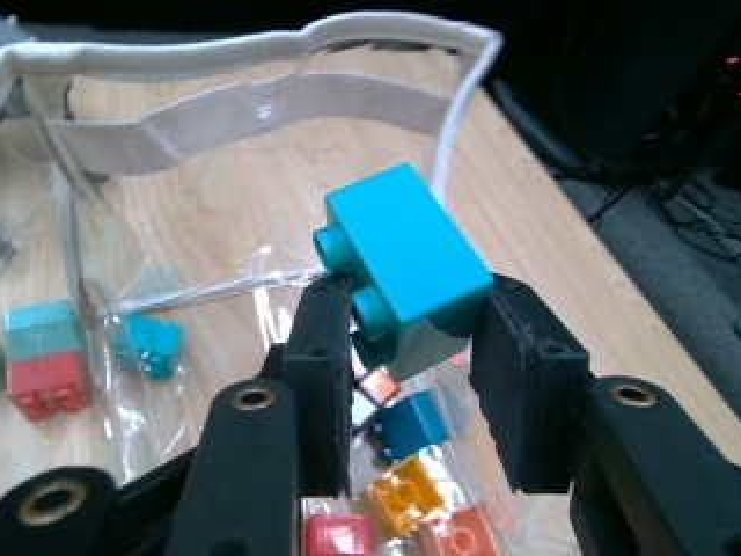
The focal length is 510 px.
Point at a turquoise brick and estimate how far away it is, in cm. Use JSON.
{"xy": [392, 239], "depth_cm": 9.3}
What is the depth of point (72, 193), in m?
0.20
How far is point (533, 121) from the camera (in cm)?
172.0
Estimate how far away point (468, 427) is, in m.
0.33
